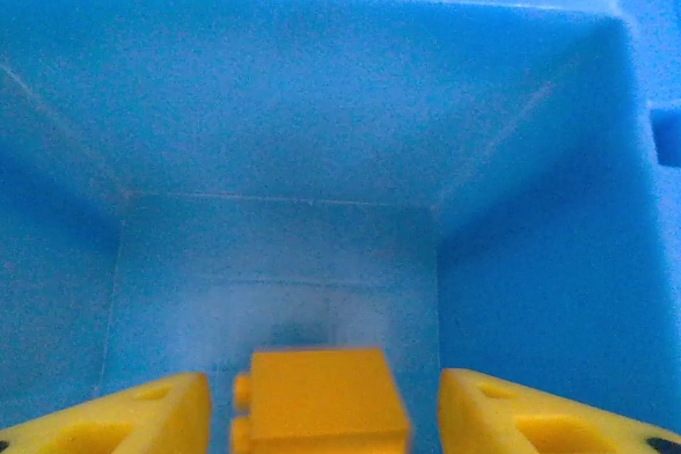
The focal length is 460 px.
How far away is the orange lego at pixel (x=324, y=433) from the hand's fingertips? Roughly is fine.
1 centimeter

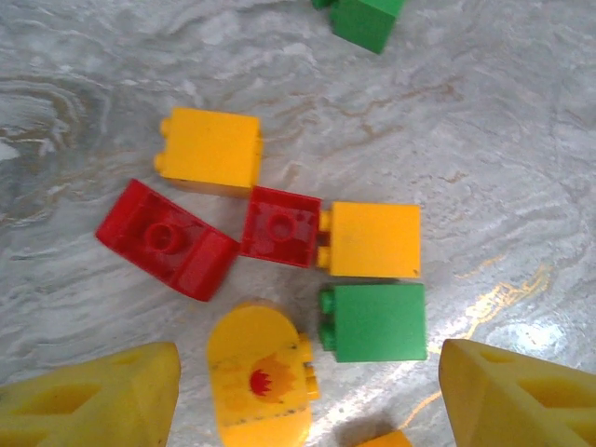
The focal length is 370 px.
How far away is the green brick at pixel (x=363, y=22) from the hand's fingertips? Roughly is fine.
16 centimeters

